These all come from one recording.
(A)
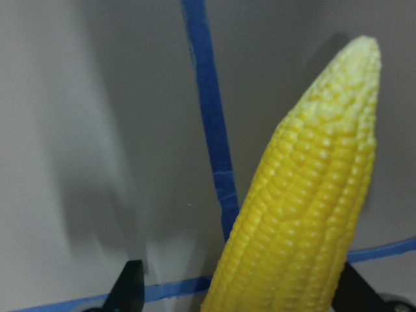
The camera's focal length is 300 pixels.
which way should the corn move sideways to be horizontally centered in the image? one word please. Left.
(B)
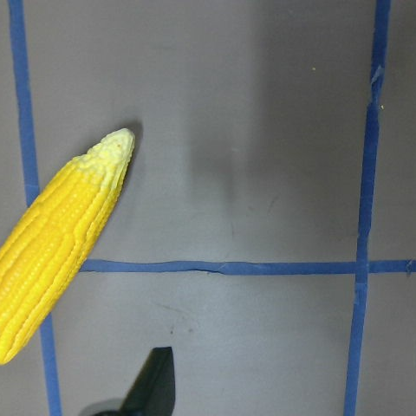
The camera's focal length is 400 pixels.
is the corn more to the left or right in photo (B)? Left.
